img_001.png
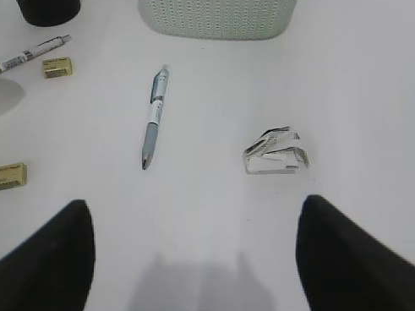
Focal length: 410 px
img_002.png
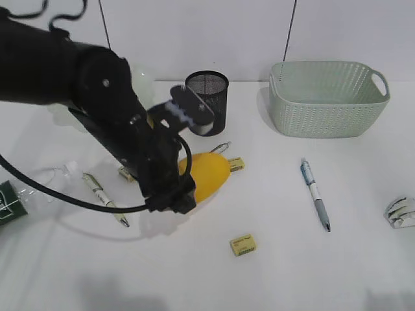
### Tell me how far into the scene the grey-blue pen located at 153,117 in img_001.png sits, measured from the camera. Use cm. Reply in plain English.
The grey-blue pen located at 153,117 in img_001.png lies at roughly 42.8 cm from the camera.

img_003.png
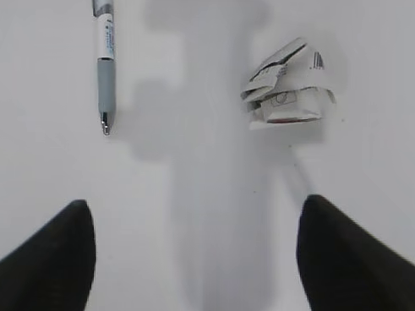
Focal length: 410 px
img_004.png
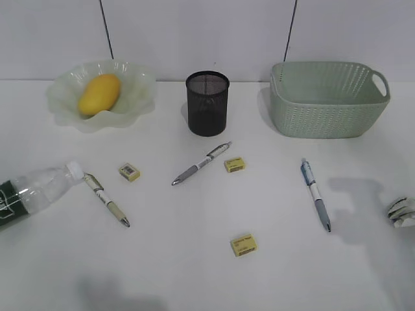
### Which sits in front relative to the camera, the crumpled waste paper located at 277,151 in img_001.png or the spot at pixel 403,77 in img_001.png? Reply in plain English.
Between the spot at pixel 403,77 in img_001.png and the crumpled waste paper located at 277,151 in img_001.png, the nearer to the camera turns out to be the crumpled waste paper located at 277,151 in img_001.png.

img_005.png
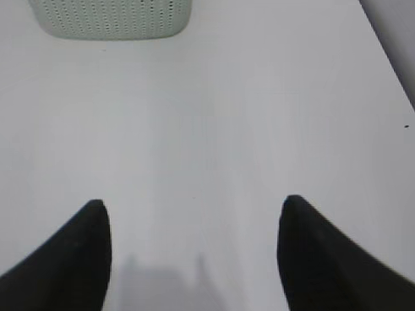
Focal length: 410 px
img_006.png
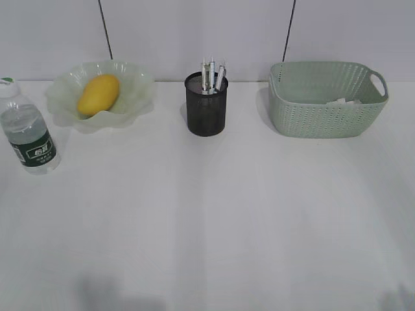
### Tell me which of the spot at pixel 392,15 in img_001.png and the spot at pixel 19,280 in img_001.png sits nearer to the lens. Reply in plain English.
Comparing the spot at pixel 392,15 in img_001.png and the spot at pixel 19,280 in img_001.png, the smaller distance from the camera belongs to the spot at pixel 19,280 in img_001.png.

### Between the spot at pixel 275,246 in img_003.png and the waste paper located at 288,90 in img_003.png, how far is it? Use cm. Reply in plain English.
The distance from the waste paper located at 288,90 in img_003.png to the spot at pixel 275,246 in img_003.png is 10.4 cm.

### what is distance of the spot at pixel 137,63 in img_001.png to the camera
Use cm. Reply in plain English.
The estimated depth of the spot at pixel 137,63 in img_001.png from the camera is 48.8 cm.

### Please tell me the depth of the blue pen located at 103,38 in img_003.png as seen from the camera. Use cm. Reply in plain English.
Measured from the camera, the blue pen located at 103,38 in img_003.png is 28.8 cm away.

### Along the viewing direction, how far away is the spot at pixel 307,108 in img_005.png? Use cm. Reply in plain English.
The range from the camera to the spot at pixel 307,108 in img_005.png is 44.8 cm.

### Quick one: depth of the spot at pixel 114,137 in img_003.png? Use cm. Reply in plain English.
The range from the camera to the spot at pixel 114,137 in img_003.png is 29.2 cm.

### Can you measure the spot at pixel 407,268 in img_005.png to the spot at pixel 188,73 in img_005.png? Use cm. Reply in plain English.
distance from the spot at pixel 407,268 in img_005.png to the spot at pixel 188,73 in img_005.png is roughly 29.0 cm

